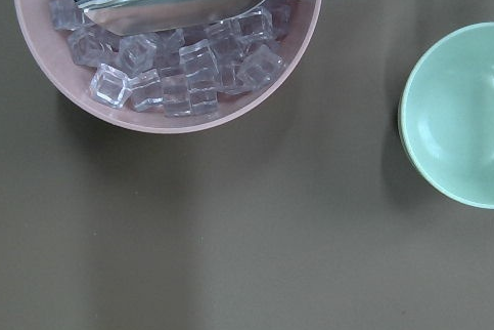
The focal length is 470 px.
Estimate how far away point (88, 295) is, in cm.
39.4
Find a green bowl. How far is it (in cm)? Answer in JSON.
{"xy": [480, 118], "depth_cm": 38.3}
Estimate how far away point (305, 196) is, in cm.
39.3
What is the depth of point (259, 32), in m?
0.333
